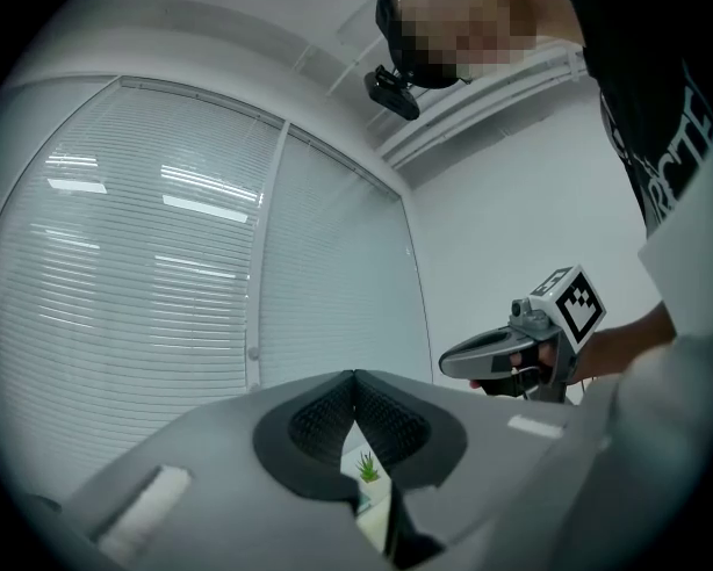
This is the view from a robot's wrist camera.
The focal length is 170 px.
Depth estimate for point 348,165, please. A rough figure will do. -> 111 cm
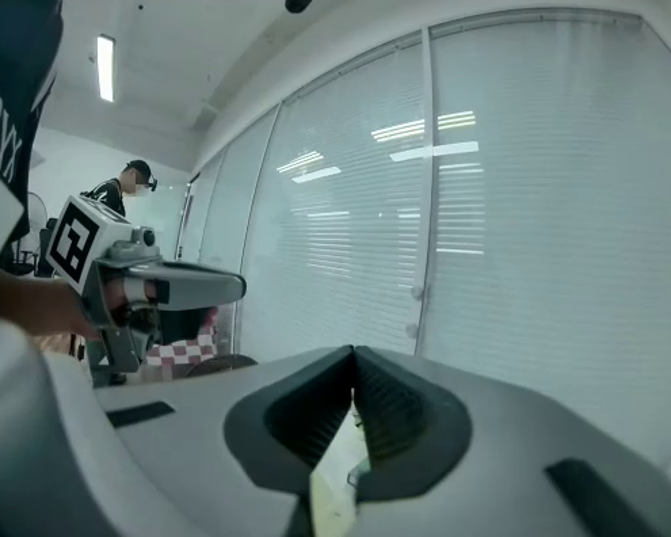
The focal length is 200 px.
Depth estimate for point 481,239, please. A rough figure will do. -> 46 cm
